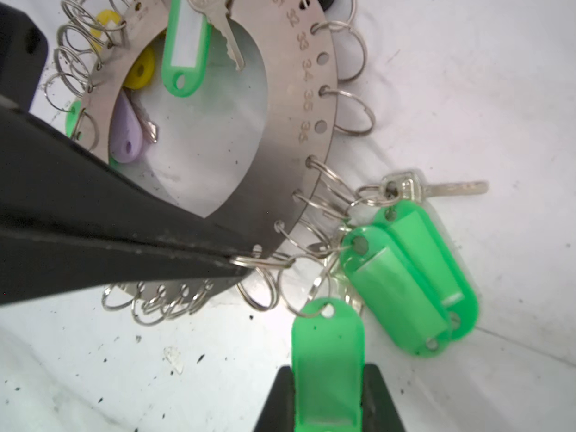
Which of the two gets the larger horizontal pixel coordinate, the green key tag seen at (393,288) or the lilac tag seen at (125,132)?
the green key tag

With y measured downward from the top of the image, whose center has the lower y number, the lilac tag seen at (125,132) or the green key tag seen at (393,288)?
the lilac tag

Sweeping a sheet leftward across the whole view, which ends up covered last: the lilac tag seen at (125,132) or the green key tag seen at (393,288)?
the lilac tag

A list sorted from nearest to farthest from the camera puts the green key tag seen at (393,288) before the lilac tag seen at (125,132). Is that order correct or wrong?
correct

